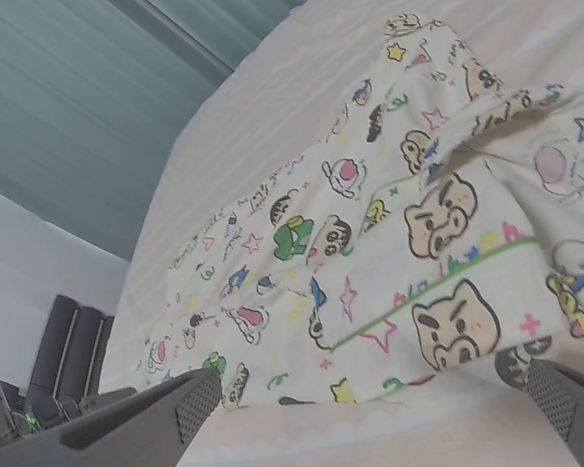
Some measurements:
Estimate how far from the lens pixel <90, 130> is. Use feet.
About 5.5 ft
Is pixel <115, 142> nearer to the point the photo was taken from than pixel <390, 125>? (Y/N)
N
how far away is pixel <86, 309> from the camera in this shot
Use feet.
About 6.8 ft
Tell me the distance from the viewpoint to pixel <412, 104>. Use feet.
About 0.8 ft
